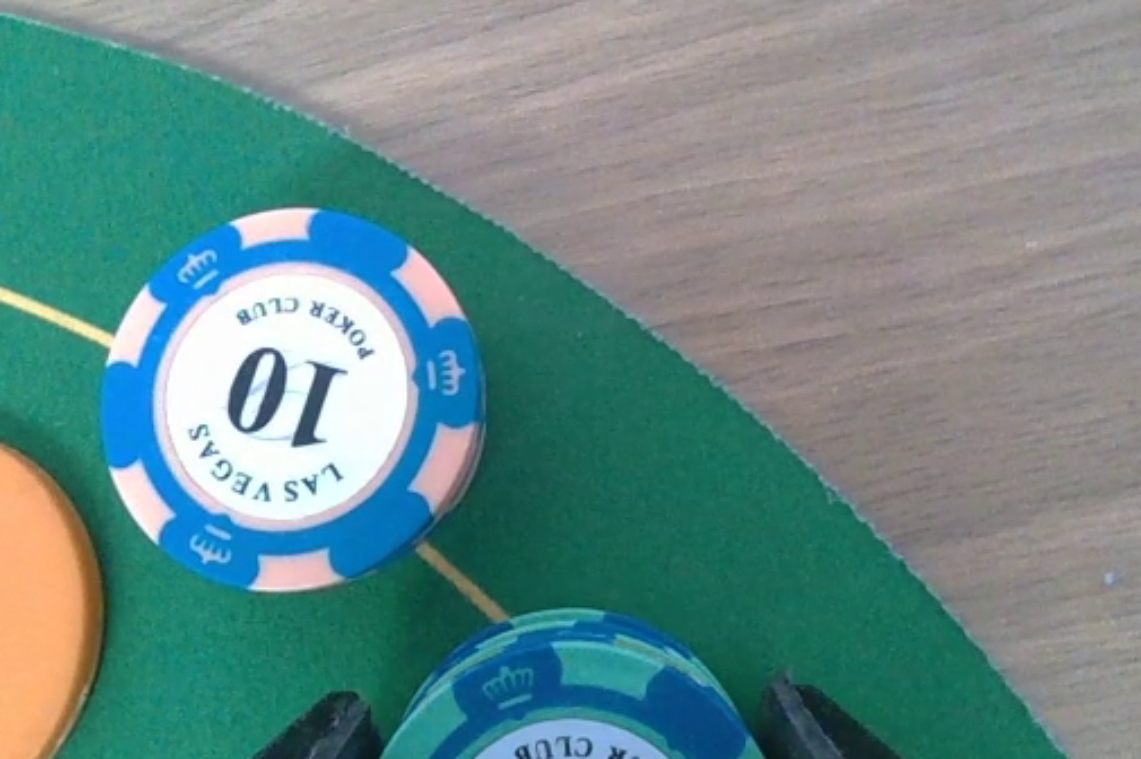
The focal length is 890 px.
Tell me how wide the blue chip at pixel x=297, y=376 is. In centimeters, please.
Something like 4.0 cm.
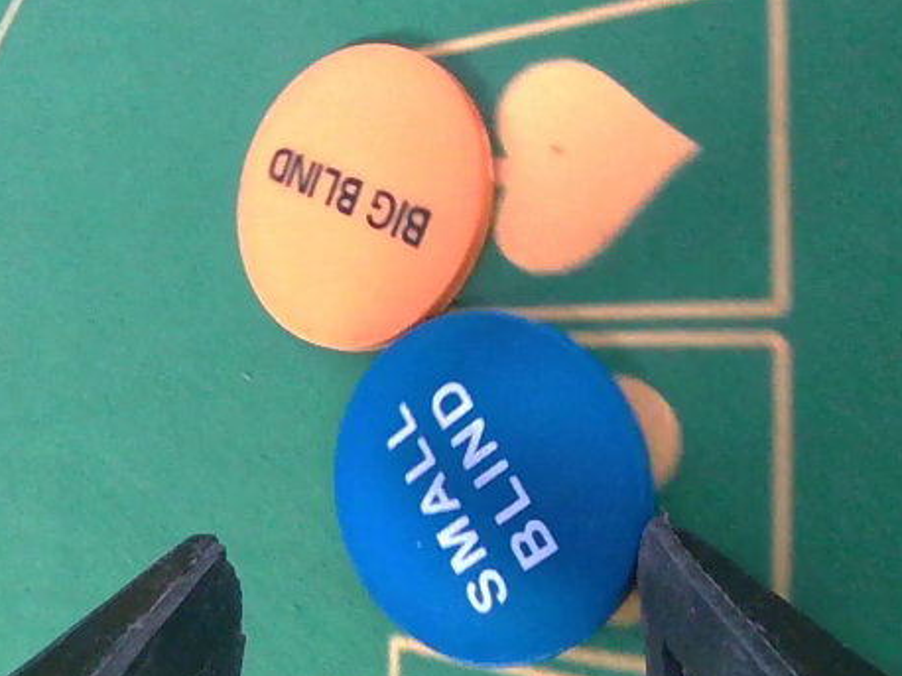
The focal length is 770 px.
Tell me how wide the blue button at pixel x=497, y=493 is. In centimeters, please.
Something like 4.3 cm.
